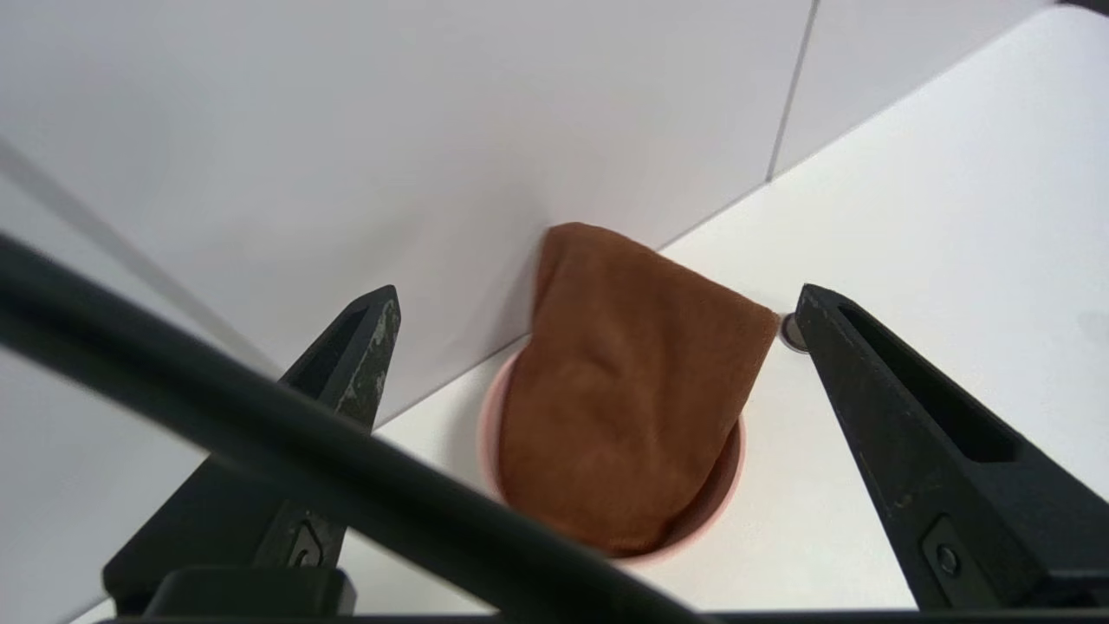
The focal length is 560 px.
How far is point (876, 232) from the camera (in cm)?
45.2
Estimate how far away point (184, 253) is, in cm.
24.3
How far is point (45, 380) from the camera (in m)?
0.248
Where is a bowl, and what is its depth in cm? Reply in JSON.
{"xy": [706, 508], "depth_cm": 30.6}
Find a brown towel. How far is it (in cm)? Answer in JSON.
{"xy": [645, 352], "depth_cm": 33.5}
